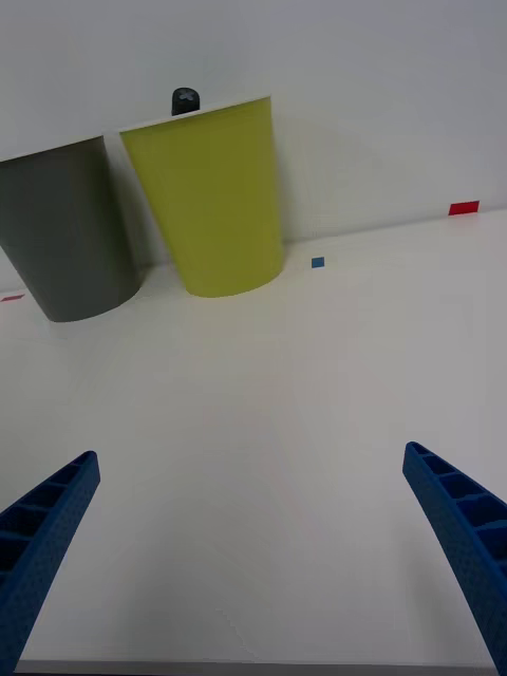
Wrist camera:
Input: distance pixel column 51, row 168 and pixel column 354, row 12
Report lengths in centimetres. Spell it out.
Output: Forty-four centimetres.
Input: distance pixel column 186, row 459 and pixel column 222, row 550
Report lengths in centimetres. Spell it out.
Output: Nine centimetres.
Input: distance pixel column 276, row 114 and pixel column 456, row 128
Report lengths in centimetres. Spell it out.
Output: Twenty-seven centimetres.
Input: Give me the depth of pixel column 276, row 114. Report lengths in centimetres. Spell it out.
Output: Sixty-one centimetres.
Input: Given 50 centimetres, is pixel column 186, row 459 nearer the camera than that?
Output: Yes.
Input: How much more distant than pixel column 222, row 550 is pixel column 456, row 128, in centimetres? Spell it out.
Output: Thirty-five centimetres.
